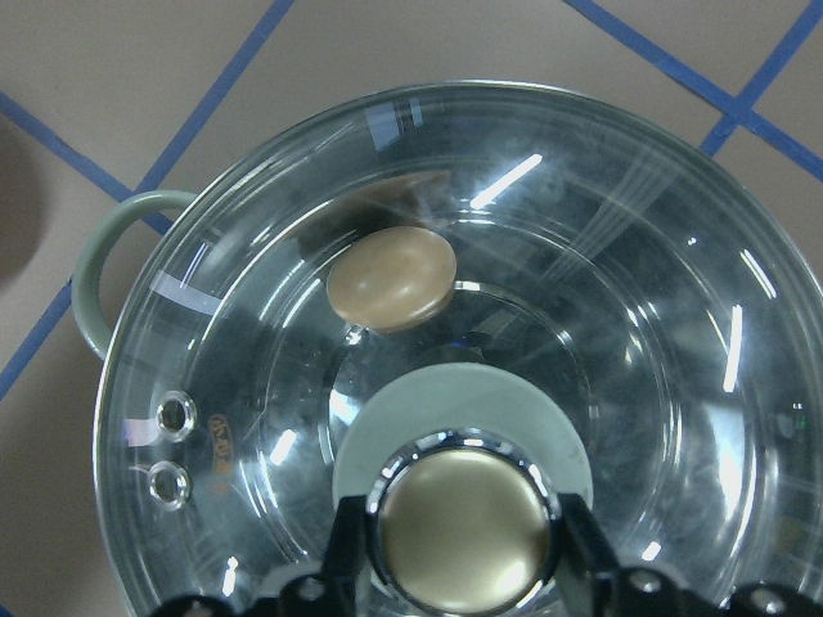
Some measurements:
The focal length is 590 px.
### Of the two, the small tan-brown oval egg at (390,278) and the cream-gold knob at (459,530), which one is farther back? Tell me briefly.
The small tan-brown oval egg is further.

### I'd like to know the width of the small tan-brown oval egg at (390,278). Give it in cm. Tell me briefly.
About 5.9 centimeters across.

